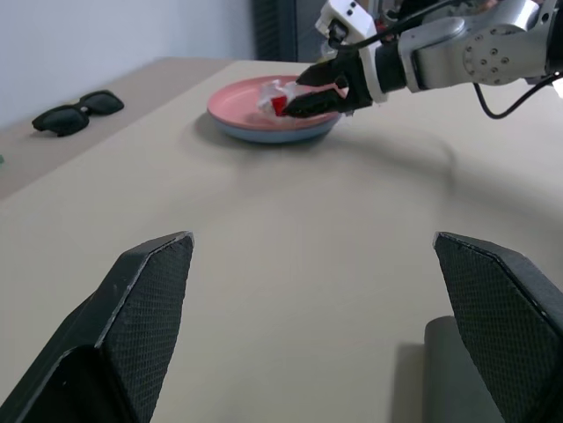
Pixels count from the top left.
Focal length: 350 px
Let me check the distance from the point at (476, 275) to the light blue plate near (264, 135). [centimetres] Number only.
34.7
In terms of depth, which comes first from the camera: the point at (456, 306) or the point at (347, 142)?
point at (456, 306)
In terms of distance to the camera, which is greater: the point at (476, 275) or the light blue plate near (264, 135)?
light blue plate near (264, 135)
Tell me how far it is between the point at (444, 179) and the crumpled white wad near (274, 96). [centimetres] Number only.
21.8
